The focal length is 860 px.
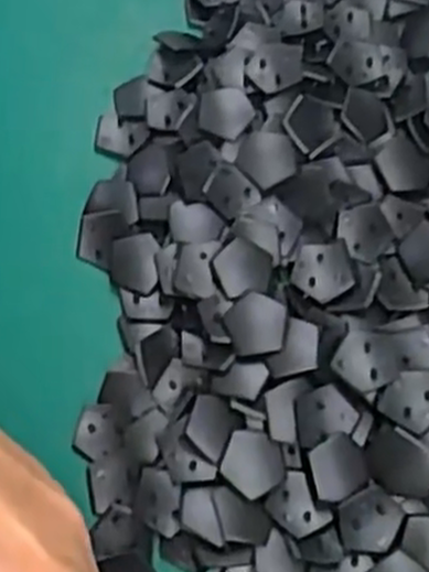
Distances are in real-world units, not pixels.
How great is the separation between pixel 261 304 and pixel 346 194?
0.166ft

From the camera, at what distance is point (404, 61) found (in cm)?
30.0

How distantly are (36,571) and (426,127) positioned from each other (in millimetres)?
188

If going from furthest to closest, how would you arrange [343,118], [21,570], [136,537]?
[343,118]
[136,537]
[21,570]

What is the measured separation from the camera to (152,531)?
0.249 m

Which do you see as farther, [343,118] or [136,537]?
[343,118]

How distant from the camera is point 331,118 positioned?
0.928 ft

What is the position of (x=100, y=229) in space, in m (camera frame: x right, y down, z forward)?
(-0.037, -0.019, 0.278)

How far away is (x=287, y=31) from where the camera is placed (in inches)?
11.54

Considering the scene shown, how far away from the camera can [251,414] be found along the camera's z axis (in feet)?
0.824

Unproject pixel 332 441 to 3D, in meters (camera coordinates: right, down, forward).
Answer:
(0.033, 0.043, 0.250)

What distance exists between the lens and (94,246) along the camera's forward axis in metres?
0.277

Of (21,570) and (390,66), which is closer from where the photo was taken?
(21,570)

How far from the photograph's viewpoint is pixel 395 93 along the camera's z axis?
0.295 metres

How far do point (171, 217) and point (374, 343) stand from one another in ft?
0.242

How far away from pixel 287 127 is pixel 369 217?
0.131ft

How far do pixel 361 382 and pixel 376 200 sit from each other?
0.064m

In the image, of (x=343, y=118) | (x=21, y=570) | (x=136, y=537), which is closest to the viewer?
(x=21, y=570)

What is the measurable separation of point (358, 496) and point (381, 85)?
0.136m

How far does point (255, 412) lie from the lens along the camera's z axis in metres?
0.251

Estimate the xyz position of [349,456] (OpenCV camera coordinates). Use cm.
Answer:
(3.8, 4.7, 25.0)

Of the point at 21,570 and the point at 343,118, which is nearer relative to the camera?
the point at 21,570

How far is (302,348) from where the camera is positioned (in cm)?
25.5
